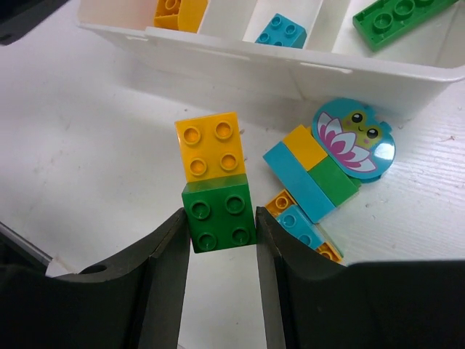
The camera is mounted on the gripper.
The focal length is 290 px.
Vertical direction of the yellow lego seen at column 211, row 145 from the yellow brick seen at column 283, row 200 in the frame: up
To place the yellow brick seen at column 283, row 200 at the yellow lego seen at column 211, row 145, the robot would have to move it horizontally to the left in the image.
toward the yellow lego seen at column 211, row 145, the camera-relative depth direction for the yellow brick seen at column 283, row 200: closer
